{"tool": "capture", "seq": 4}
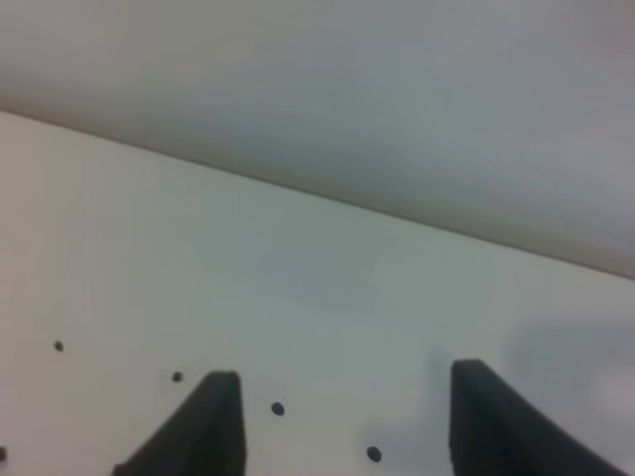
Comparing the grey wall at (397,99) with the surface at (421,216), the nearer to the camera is the grey wall at (397,99).
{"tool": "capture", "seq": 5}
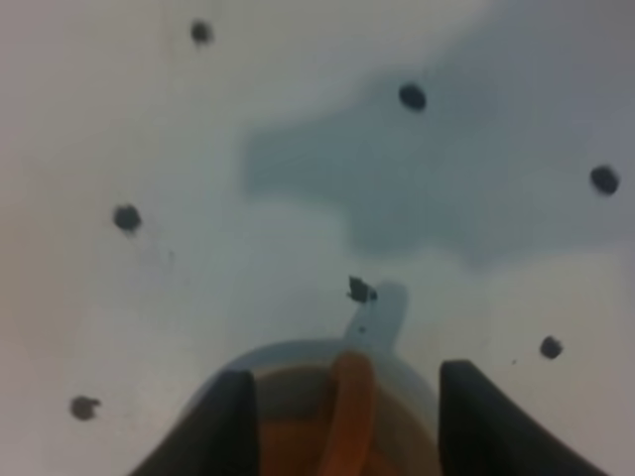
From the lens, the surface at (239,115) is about 20.7 cm away.
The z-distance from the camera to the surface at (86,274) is 21.2 cm.
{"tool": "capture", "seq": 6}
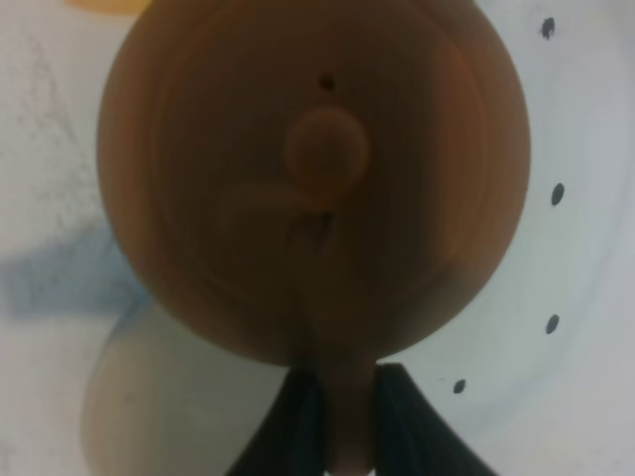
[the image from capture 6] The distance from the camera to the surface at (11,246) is 17.3 cm.
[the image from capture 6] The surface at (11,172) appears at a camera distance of 16.6 cm.
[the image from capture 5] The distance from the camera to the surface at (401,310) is 21.2 cm.
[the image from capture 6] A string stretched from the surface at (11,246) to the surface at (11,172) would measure 2.2 cm.
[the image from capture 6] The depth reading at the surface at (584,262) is 30.7 cm.
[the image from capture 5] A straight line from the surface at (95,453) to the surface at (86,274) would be 6.5 cm long.
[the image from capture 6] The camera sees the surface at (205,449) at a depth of 22.6 cm.
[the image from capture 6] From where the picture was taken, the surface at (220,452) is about 23.0 cm away.
